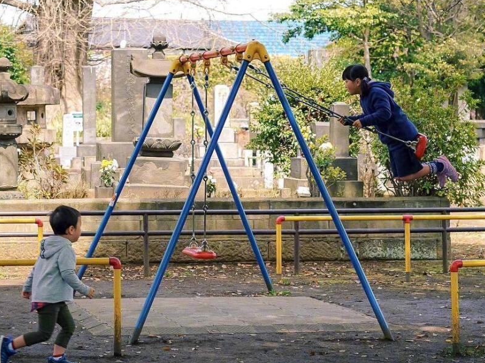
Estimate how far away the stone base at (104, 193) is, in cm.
1509.4
